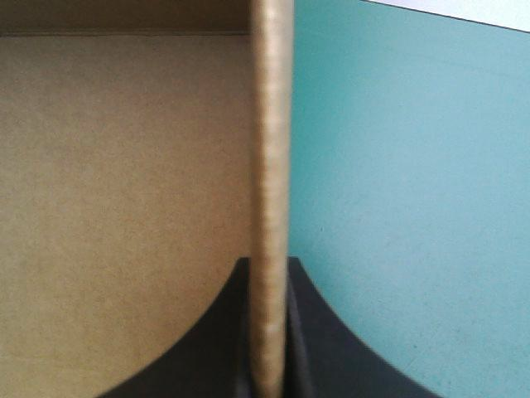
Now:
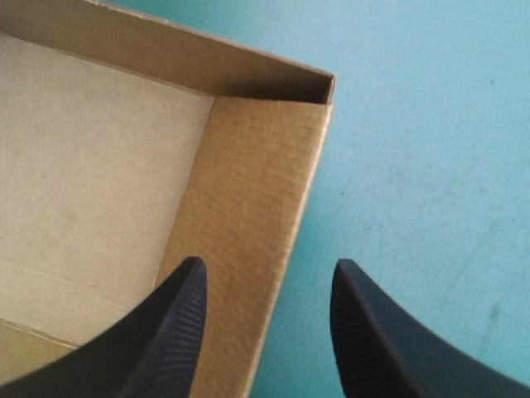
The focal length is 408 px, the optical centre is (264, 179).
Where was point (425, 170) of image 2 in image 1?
[493, 336]
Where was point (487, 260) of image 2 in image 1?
out of view
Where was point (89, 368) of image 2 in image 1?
on the gripper
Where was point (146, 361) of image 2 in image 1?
on the gripper
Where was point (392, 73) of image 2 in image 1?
[463, 250]
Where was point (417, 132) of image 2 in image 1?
[486, 302]
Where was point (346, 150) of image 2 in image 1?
[423, 308]
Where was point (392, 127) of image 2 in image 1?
[464, 294]
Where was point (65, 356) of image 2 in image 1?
on the gripper
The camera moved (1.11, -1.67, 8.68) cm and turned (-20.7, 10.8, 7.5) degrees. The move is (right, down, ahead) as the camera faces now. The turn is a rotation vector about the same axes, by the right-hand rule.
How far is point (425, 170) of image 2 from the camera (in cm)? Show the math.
Same point in image 1: (493, 336)
Lens distortion: small
Without the rotation = (493, 336) rotated by (20.7, -10.8, -7.5) degrees = (398, 154)
Disparity in x = 398 - 425 = -27 px
Pixels from centre = 398 - 264 = 134 px
Depth = (focal length * move right - pixels from centre * move ahead) / disparity = (408 * 1.11 - 134 * 8.68) / (-27) = (452.88 - 1163.12) / (-27) = -710.24 / (-27) = 26.3 cm
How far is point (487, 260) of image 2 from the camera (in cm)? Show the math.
Same point in image 1: out of view, so can't triangulate
Depth: about 25.3 cm
